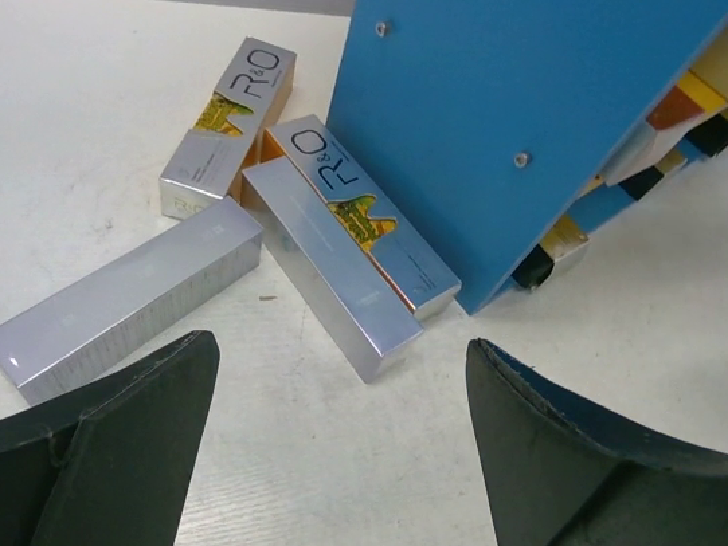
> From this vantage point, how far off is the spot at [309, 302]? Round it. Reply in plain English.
That's 37 cm.
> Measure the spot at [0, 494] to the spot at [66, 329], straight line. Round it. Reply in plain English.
Roughly 25 cm in a straight line.
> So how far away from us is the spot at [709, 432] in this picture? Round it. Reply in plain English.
40 cm, roughly.
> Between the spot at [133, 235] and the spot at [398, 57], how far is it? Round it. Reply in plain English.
About 22 cm.
